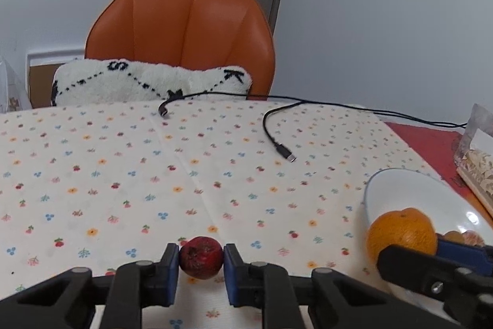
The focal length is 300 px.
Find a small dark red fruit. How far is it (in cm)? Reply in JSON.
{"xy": [201, 262], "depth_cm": 14.4}
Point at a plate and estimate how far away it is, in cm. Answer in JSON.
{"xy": [404, 190], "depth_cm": 25.2}
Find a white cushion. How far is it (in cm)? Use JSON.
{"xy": [151, 83], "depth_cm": 63.7}
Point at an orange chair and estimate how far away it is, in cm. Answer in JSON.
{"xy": [182, 35], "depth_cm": 71.1}
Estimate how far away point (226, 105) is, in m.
0.404
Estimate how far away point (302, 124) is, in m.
0.392
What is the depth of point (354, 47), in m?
1.020
